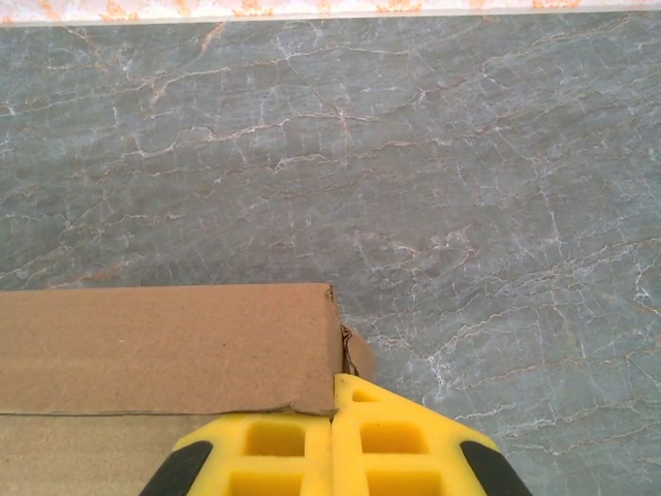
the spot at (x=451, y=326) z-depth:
26.3 cm
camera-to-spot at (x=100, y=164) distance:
33.4 cm
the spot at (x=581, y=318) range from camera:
25.7 cm
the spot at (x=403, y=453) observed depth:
7.4 cm
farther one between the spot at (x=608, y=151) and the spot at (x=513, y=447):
the spot at (x=608, y=151)
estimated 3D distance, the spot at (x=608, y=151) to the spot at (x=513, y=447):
22.1 cm
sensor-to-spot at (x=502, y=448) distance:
23.7 cm
